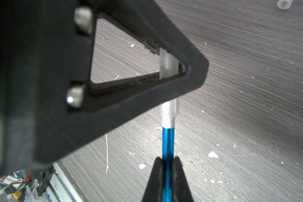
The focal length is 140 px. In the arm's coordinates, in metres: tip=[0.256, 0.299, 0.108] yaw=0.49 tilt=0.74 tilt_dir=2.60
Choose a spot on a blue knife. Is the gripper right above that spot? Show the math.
Blue knife: at (168, 141)
Going straight down, the gripper lands at: (201, 136)
Offset right in the image ≈ 0.008 m (measured in the arm's xy plane; from this camera angle, the point appears left of the landing spot)
Offset up in the image ≈ 0.017 m (measured in the arm's xy plane; from this camera angle, the point appears below the landing spot)
Image right, in the arm's axes = (cos(yaw), sin(yaw)) = (cos(0.49), sin(0.49)) = (0.882, 0.471)
Image up, in the arm's axes = (-sin(yaw), cos(yaw)) = (-0.471, 0.882)
Move = offset right × image right + offset up × image up = 0.008 × (0.882, 0.471) + 0.017 × (-0.471, 0.882) = (-0.001, 0.019) m
New position = tip + move = (0.256, 0.299) + (-0.001, 0.019) = (0.255, 0.318) m
Distance to move = √((-0.001)² + 0.019²) = 0.019 m
Lined up (within 0.02 m)? 0.019 < 0.02, so yes
